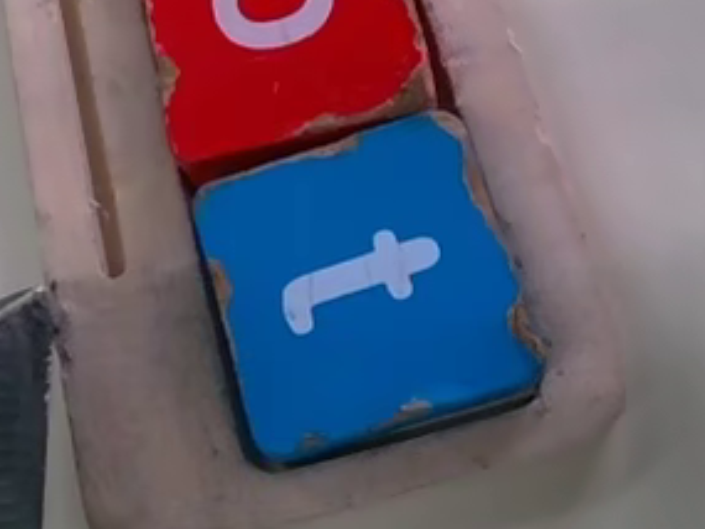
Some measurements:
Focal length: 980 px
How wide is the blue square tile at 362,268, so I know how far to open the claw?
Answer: 3 centimetres
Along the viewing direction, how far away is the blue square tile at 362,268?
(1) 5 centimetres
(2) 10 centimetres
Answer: 2
